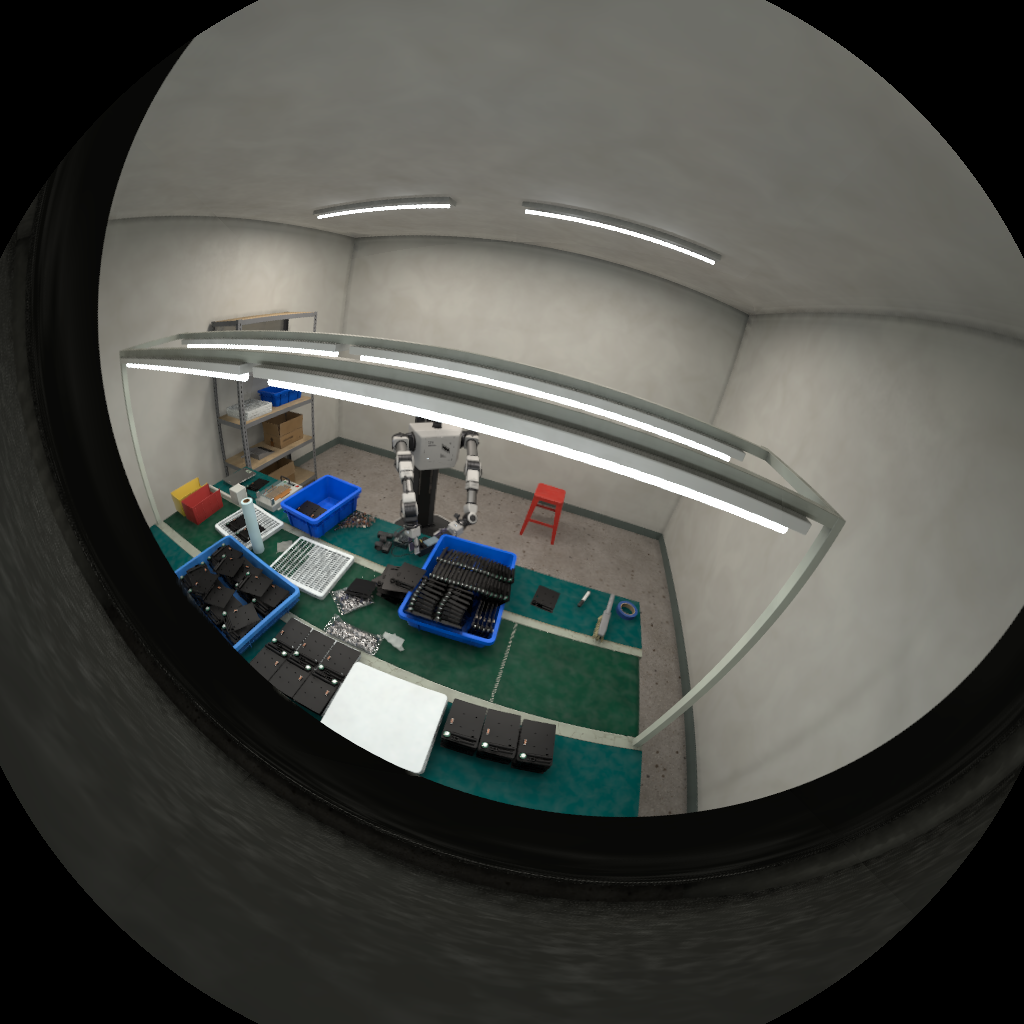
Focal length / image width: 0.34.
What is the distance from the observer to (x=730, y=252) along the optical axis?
4.090 ft

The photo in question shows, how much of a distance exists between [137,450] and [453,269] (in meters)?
3.139

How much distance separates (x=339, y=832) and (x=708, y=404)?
4.230 m

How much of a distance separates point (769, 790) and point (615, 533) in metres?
3.033

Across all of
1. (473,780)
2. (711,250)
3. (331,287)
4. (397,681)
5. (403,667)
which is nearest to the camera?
(473,780)

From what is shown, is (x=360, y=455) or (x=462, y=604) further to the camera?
(x=360, y=455)

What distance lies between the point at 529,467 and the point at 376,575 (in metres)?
2.516

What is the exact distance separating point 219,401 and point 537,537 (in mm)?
3293

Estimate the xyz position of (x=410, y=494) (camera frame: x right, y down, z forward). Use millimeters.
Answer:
(-480, -83, 1580)

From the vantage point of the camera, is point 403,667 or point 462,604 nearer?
point 403,667

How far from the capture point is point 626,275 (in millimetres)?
2546

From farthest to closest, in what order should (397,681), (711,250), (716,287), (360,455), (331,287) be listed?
(360,455)
(331,287)
(716,287)
(711,250)
(397,681)

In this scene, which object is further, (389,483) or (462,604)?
(389,483)

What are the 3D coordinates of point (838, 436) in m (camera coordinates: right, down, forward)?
(1.696, -0.392, 1.185)

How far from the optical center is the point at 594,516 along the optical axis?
384.4 cm

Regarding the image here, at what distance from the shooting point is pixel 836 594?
3.332 ft

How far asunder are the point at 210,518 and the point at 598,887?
9.546 ft

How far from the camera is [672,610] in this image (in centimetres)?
279.2

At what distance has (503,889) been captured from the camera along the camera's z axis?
0.898 m

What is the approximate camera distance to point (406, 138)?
2.473 feet

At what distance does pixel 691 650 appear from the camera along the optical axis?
221.1 cm

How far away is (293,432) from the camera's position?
9.354 feet

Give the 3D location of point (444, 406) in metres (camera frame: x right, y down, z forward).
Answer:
(-0.113, -0.177, 0.551)
